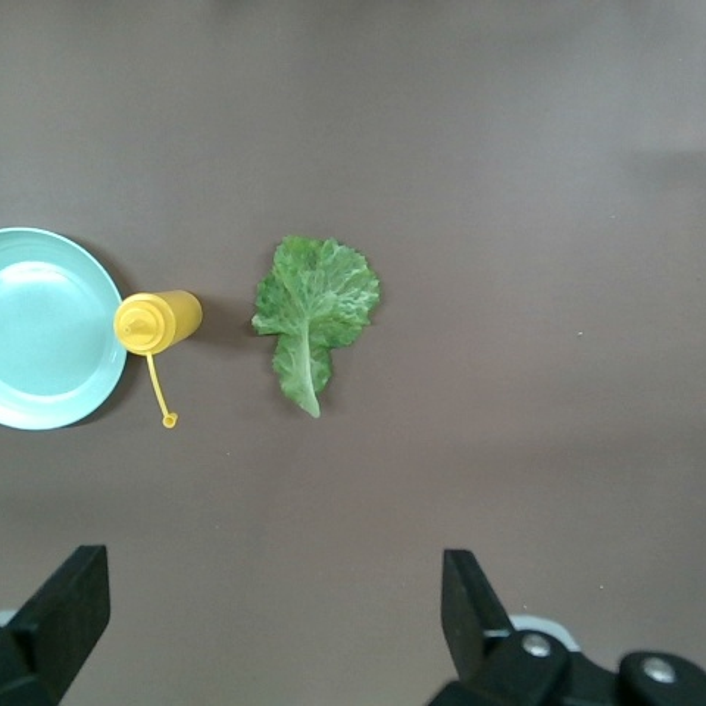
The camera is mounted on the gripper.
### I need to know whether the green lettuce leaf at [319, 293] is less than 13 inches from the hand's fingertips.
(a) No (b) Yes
(a)

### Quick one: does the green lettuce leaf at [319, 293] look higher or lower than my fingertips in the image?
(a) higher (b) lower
(a)

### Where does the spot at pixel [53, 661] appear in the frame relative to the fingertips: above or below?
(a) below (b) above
(a)

